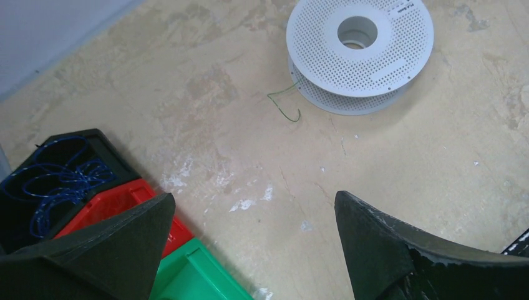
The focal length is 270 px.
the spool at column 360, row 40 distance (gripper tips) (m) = 0.369
